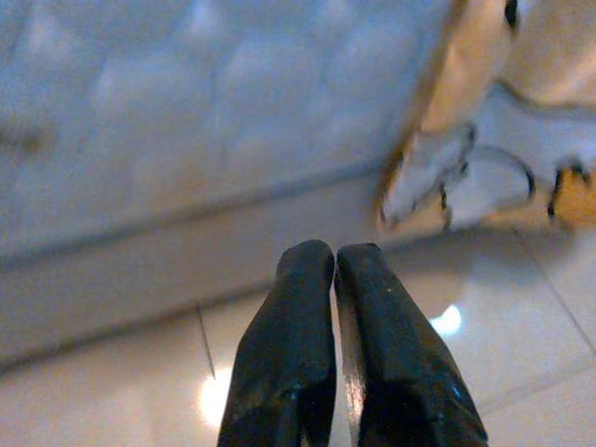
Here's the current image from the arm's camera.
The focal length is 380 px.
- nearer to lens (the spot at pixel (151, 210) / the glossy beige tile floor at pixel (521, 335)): the spot at pixel (151, 210)
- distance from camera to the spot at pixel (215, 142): 24.1 centimeters
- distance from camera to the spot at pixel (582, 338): 62.0 centimeters
